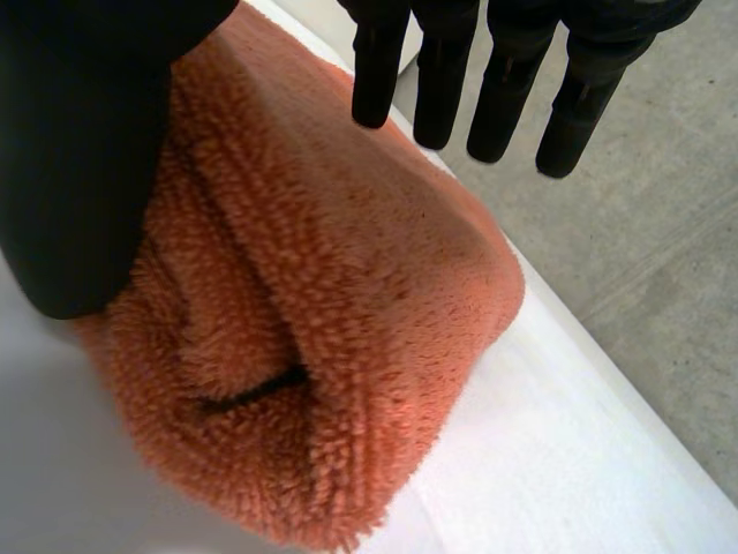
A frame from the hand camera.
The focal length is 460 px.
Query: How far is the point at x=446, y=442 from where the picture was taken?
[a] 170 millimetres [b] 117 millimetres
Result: a
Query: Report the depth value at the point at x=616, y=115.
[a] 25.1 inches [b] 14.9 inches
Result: a
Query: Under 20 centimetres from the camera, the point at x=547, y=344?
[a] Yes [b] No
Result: b
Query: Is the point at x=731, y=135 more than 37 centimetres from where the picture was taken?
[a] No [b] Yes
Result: b
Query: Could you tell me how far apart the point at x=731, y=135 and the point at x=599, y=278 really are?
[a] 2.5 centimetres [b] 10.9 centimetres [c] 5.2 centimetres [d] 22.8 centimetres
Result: d
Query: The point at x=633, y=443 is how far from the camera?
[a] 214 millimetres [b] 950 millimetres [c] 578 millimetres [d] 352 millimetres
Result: d
